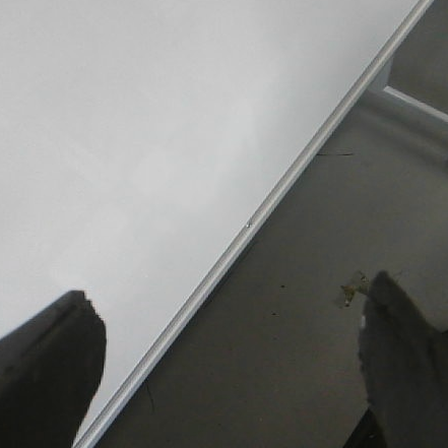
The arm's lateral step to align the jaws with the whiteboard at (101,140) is 92 millimeters left.
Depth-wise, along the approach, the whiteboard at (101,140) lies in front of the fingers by 271 millimeters.
